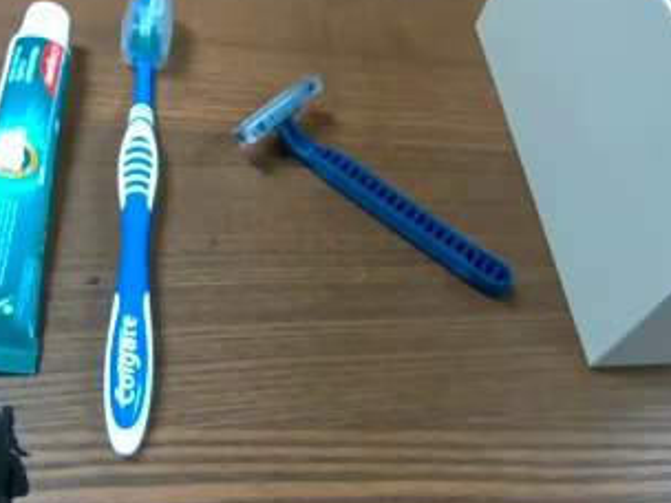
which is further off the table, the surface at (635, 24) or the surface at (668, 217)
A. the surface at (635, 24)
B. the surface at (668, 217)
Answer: A.
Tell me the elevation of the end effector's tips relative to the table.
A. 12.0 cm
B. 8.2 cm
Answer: A.
